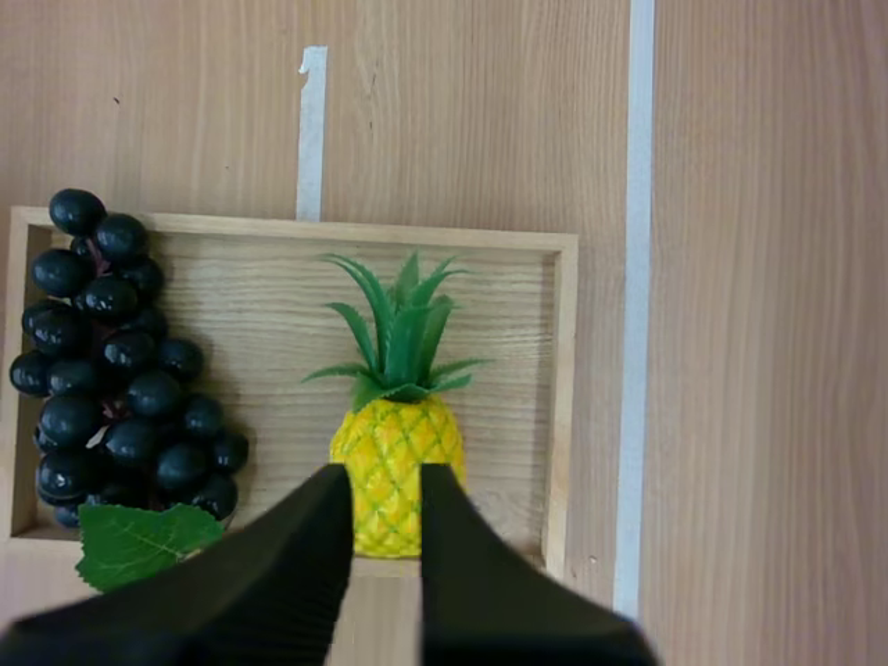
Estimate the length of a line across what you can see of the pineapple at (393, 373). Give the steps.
Actual size ≈ 12.4 cm
Opposite edges: (367, 556), (410, 256)
Size in the image = √((410 - 367)² + (556 - 256)²) = 303 px
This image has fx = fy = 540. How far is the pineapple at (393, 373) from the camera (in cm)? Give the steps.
Distance from the camera = focal length · actual size / size in the image = 540 · 12.4 / 303 = 22.1 cm
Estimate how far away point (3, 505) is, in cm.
24.6
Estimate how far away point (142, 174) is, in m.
0.270
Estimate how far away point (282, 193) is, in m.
0.269
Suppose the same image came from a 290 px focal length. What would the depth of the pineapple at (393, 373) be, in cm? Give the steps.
Distance from the camera = focal length · actual size / size in the image = 290 · 12.4 / 303 = 11.9 cm
